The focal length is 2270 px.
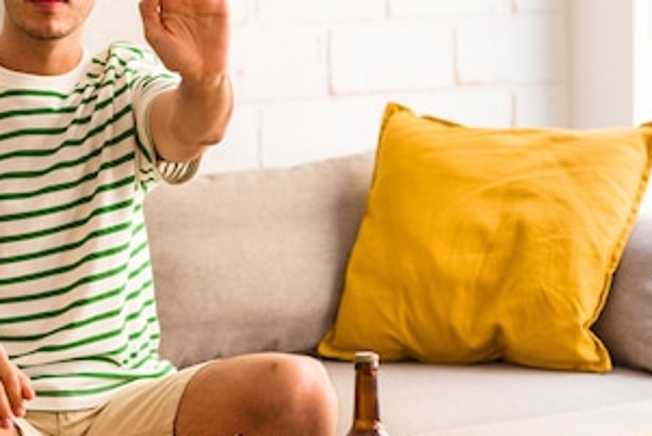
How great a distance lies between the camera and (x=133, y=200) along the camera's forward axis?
314 centimetres

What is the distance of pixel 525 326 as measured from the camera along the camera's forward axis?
149 inches

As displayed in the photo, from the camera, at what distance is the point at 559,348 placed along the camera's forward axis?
12.4 ft

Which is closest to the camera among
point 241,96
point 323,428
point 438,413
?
point 323,428

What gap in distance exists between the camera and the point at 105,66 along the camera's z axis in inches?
125

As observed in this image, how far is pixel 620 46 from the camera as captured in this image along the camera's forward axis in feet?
15.2

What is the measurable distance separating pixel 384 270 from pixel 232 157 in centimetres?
53

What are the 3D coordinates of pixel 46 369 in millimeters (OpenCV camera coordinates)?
(-381, 207, 3090)

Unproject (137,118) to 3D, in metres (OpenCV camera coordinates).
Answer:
(-0.26, -0.14, 3.10)

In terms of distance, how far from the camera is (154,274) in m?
3.76

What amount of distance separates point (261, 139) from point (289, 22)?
0.76ft

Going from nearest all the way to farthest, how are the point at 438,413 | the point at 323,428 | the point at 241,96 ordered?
the point at 323,428 < the point at 438,413 < the point at 241,96

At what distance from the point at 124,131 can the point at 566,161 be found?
1.04 m

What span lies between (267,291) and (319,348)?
161 millimetres

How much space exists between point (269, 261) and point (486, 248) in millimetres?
369

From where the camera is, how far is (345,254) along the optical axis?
13.1 feet

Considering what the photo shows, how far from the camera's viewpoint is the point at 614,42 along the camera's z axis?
4662 millimetres

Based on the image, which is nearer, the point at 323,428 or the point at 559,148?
the point at 323,428

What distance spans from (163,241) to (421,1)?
3.24ft

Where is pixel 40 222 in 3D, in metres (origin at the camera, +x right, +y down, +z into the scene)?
(-0.39, 0.01, 3.11)

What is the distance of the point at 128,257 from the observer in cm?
316

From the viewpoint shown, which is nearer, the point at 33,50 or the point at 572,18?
the point at 33,50
